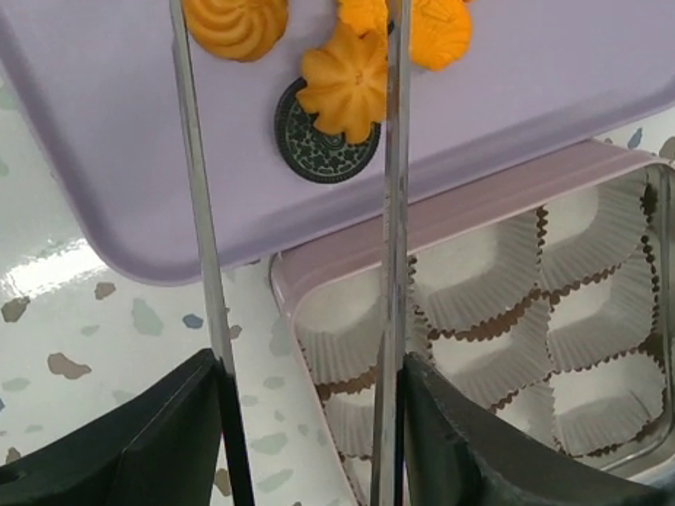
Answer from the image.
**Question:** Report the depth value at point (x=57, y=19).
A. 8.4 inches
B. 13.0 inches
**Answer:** A

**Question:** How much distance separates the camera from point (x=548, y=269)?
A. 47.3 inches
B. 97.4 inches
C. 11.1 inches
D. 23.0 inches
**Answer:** C

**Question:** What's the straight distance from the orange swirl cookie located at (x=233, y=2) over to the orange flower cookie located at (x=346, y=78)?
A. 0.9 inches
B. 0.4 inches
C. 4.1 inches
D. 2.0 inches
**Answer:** D

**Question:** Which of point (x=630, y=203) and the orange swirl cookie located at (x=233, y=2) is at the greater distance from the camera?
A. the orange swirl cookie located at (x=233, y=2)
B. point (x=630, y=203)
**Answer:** B

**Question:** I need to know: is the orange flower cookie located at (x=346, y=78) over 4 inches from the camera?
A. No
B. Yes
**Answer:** B

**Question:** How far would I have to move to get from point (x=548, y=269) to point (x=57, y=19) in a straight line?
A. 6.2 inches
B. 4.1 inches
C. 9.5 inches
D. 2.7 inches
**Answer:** C

